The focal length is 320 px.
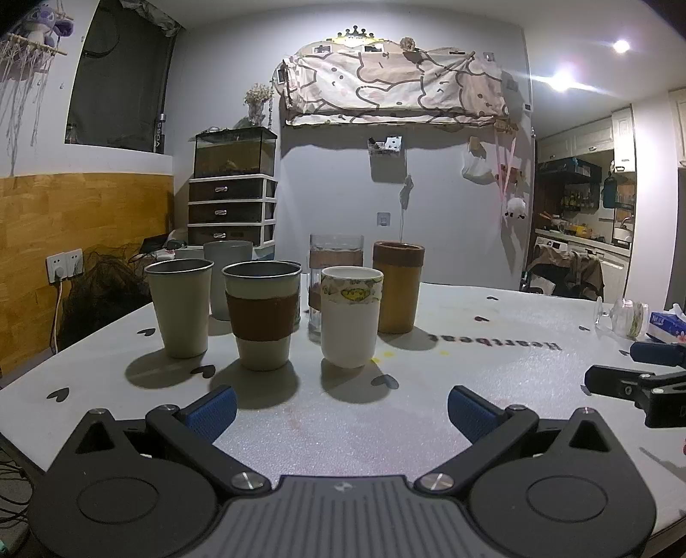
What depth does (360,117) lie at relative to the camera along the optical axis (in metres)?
1.14

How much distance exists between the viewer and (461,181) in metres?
1.22

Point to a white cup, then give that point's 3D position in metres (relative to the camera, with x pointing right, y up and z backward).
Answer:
[350,316], at (0.008, -0.002, -0.323)

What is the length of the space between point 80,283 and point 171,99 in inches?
43.94

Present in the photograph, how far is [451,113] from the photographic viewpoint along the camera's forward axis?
43.01 inches

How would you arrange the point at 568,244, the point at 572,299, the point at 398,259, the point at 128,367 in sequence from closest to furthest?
the point at 128,367
the point at 398,259
the point at 572,299
the point at 568,244

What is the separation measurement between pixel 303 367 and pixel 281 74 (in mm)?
1382

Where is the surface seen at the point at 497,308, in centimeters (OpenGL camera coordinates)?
(31.6, 1.1, -60.0)

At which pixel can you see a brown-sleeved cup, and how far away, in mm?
(263,313), 307 mm

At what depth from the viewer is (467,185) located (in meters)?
1.22

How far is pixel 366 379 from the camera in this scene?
0.33 metres

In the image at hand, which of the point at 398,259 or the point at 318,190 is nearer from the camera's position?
the point at 398,259

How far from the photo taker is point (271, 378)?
0.32m

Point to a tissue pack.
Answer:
[667,326]

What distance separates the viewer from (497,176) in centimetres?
117.6

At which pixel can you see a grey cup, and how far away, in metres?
(179, 307), 0.317 metres

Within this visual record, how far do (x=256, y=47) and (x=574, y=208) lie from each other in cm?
337.3

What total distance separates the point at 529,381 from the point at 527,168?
1243mm

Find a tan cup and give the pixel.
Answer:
[398, 292]

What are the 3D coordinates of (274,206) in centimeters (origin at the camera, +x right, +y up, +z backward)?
(-29.8, 46.8, -132.9)

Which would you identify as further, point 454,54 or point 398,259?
point 454,54

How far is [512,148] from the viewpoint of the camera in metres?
1.11
